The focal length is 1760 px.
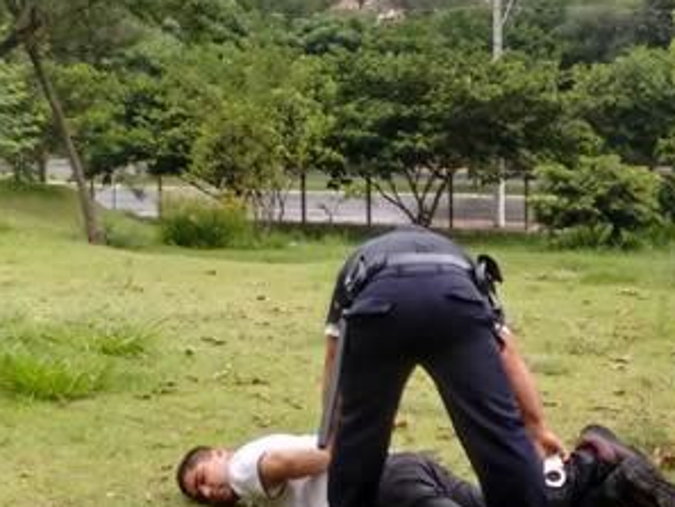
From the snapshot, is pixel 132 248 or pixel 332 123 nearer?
pixel 132 248

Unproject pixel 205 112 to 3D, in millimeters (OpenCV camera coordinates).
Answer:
(-1815, -1949, 24576)

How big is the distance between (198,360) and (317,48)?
29.8m

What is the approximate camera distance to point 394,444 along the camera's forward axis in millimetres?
6954

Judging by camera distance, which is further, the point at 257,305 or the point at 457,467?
the point at 257,305

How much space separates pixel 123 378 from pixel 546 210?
19481 mm

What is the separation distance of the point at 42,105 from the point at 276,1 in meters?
19.7

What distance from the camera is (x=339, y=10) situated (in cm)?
5112

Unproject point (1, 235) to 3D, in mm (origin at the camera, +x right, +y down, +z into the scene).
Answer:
(-3340, -180, 17845)

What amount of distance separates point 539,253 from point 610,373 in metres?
13.9

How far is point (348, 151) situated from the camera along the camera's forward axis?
97.6 ft

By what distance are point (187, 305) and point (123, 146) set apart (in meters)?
17.4

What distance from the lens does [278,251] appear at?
19.1m

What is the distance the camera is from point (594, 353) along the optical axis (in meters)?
9.44

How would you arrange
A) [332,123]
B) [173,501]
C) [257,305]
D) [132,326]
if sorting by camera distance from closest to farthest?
[173,501] → [132,326] → [257,305] → [332,123]

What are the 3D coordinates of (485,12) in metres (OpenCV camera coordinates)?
(3.75, -6.11, 44.58)

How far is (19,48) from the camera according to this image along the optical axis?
26.4 metres

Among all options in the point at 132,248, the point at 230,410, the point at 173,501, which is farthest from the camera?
the point at 132,248

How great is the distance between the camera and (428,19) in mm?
44339

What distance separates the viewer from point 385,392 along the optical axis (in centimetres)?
506

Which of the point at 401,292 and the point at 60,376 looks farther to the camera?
the point at 60,376

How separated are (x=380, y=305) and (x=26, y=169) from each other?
86.8 ft

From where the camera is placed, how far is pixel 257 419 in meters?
7.42
